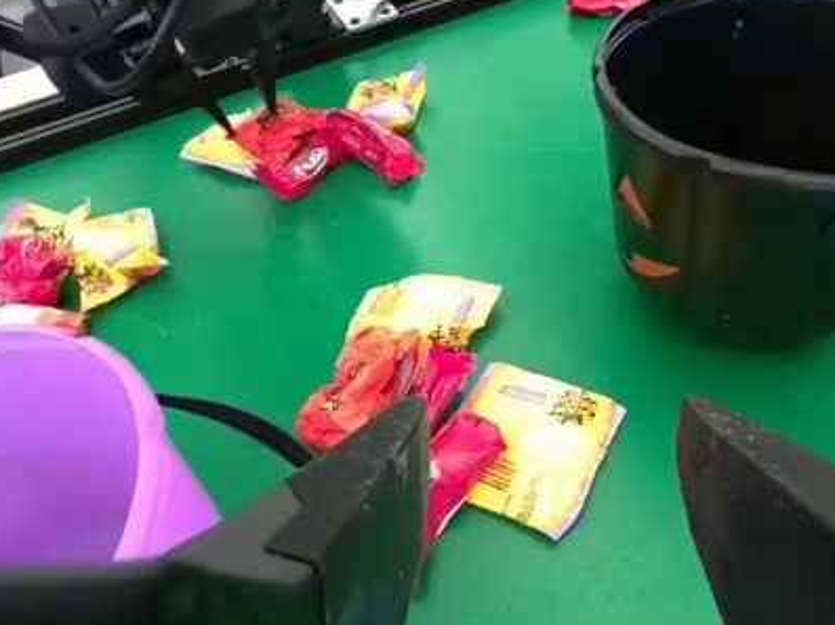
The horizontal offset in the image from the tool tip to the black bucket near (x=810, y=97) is 17.0 centimeters right.
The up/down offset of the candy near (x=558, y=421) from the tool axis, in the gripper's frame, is 11.5 centimeters down.
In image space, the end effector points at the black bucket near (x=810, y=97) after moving up.
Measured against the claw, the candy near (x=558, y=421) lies right.
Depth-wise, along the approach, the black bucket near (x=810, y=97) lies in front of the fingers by 30.9 centimeters.
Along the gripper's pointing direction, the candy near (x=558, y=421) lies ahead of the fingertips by 20.6 centimeters.
